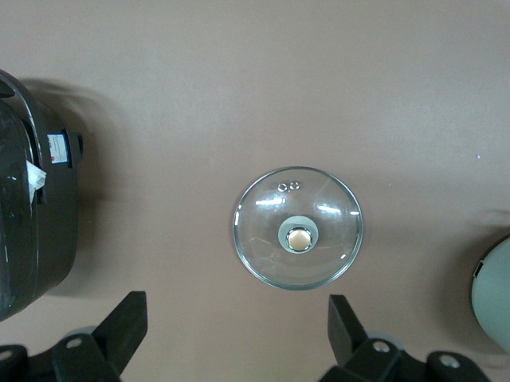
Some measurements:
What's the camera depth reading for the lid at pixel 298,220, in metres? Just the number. 0.550
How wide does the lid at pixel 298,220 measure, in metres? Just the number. 0.241
